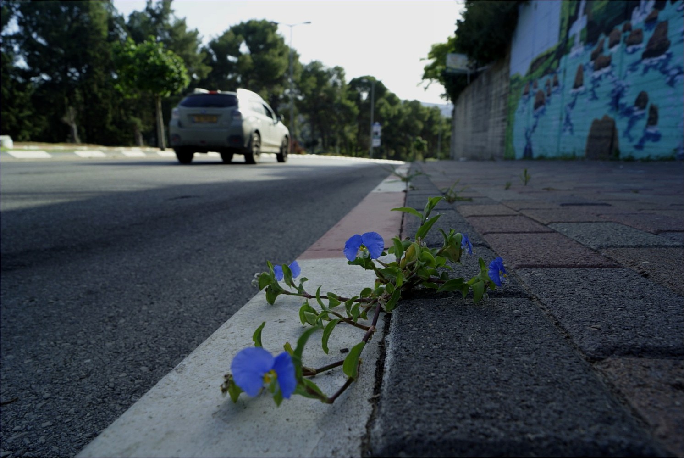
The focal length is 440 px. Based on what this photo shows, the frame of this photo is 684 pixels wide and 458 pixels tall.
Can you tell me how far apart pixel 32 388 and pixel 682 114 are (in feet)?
26.8

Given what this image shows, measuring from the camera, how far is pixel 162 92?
60.4ft

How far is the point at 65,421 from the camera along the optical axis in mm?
991

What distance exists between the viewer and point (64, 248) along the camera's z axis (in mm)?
2453

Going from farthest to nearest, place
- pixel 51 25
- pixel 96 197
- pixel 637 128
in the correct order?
pixel 51 25 > pixel 637 128 > pixel 96 197

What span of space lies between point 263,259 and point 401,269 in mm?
1330

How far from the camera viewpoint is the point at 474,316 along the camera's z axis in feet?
2.84

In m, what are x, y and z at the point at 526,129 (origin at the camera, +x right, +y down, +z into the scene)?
(5.35, -2.89, 12.80)

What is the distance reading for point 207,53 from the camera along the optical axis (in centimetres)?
4078

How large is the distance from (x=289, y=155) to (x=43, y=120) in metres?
21.8

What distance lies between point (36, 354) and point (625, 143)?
30.1 ft

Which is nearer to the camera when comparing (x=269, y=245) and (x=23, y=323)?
(x=23, y=323)

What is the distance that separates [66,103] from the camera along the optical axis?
31.6 metres

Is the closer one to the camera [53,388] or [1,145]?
[53,388]

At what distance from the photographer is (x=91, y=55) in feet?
107

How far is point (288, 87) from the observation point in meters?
44.5

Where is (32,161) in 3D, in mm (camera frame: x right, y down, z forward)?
(-6716, -1457, 9570)

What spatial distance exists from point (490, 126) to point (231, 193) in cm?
1465

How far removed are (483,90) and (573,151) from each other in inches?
382

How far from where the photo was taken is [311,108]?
50.2 metres

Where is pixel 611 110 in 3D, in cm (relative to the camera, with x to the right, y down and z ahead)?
(512, -224, 837)

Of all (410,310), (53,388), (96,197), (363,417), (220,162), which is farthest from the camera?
(220,162)

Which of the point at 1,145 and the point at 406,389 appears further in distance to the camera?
the point at 1,145
